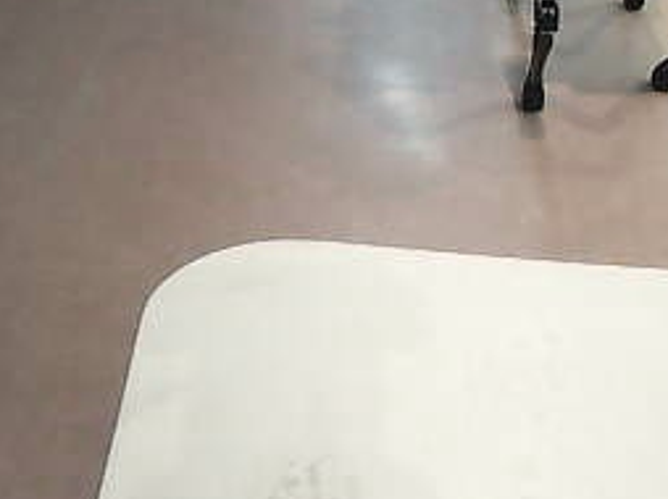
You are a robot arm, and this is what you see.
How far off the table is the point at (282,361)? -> It's 0.0 cm up.
